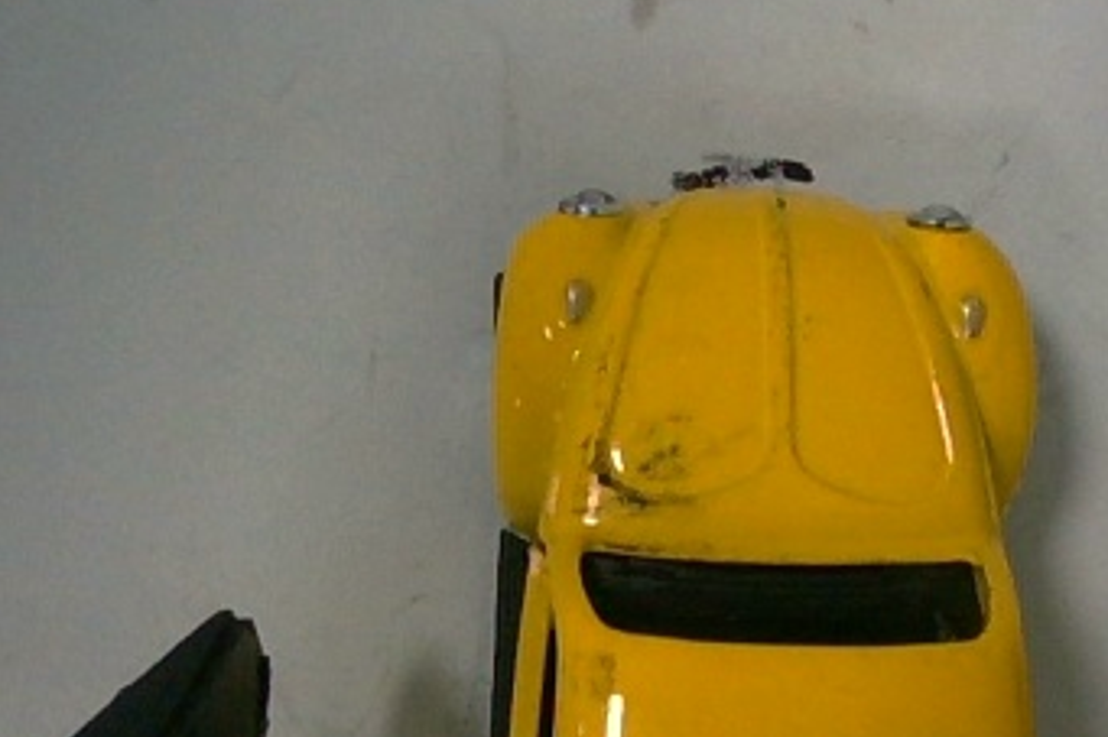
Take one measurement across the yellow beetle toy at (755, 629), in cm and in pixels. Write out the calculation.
Physical span ≈ 4.5 cm
Edges: (495, 629), (1025, 629)
Apparent span = 1025 − 495 = 530 px
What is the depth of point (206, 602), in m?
0.125
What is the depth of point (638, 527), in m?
0.098
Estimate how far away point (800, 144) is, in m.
0.137
